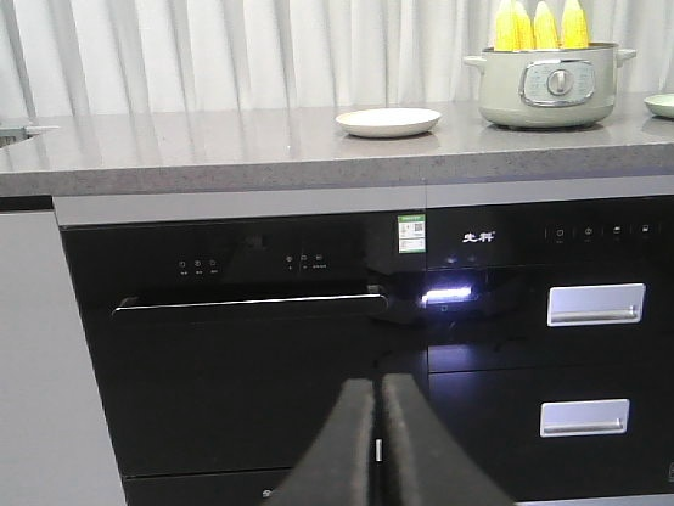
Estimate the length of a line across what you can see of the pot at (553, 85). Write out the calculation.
Actual size ≈ 22.9 cm
Endpoints: (480, 89), (616, 83)
Apparent size = √((616 − 480)² + (89 − 83)²) = 136 px
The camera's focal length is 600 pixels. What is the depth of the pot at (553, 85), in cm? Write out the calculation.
Distance from the camera = focal length × actual size ÷ apparent size = 600 × 22.9 ÷ 136 = 101.0 cm
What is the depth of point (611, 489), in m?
1.21
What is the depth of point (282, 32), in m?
1.45
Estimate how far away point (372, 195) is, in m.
0.96
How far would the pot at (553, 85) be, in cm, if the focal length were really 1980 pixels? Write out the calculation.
Distance from the camera = focal length × actual size ÷ apparent size = 1980 × 22.9 ÷ 136 = 333.4 cm
